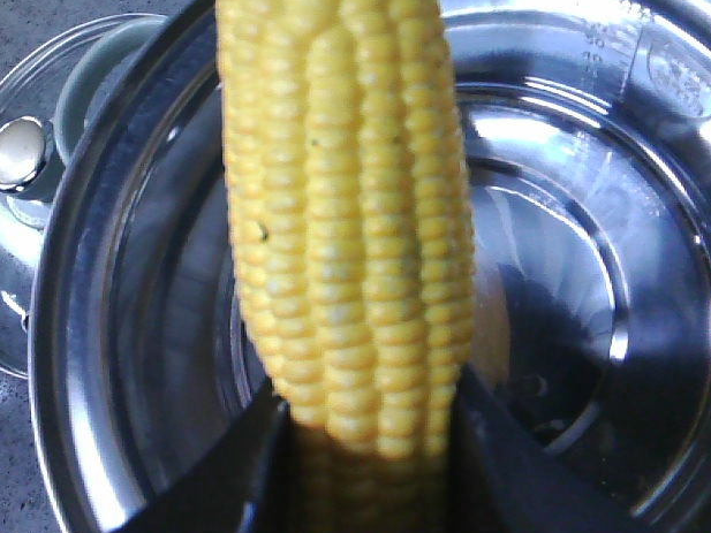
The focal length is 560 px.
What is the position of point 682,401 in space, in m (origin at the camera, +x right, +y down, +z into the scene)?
(0.108, 0.044, 0.188)

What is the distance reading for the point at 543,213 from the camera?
22.4 centimetres

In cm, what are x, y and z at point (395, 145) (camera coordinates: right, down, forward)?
(0.6, -1.8, 8.3)

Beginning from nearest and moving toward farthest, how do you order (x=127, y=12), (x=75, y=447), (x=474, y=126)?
(x=75, y=447) < (x=474, y=126) < (x=127, y=12)

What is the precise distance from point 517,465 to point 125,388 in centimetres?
14.5

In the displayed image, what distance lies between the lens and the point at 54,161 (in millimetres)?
306

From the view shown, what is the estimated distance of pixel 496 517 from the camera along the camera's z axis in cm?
6.8

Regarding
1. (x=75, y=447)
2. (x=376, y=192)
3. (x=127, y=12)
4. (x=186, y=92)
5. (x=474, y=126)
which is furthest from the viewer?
(x=127, y=12)

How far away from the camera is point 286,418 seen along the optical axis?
0.095 metres

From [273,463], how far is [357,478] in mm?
13

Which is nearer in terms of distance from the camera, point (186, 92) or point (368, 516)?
point (368, 516)

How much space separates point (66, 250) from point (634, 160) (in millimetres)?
192

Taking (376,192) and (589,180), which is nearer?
(376,192)

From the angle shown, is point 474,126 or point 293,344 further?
point 474,126

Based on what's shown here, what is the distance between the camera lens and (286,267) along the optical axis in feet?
0.280

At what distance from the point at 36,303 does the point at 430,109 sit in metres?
0.151

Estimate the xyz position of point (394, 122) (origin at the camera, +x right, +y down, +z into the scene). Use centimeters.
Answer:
(0.6, -2.1, 8.3)

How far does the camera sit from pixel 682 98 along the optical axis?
17.0 cm

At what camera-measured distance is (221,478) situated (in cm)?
7.7

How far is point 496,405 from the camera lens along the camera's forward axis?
90 mm

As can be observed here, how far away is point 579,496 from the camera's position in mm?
71

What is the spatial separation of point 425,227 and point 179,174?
143mm
